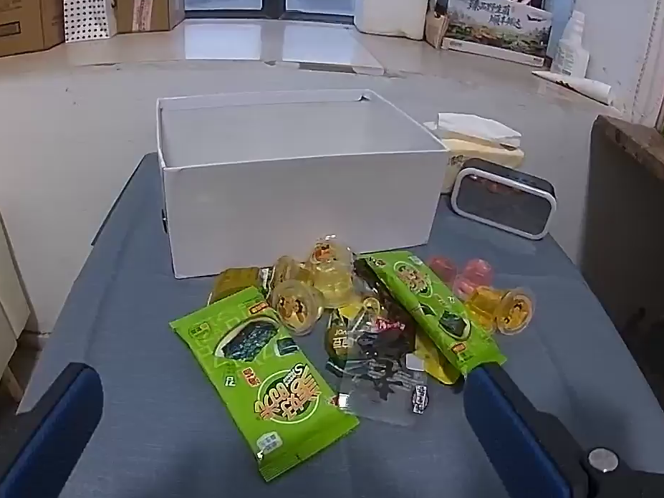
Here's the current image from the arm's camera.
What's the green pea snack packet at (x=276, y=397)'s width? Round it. approx. 3 inches
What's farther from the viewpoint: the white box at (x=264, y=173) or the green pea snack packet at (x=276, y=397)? the white box
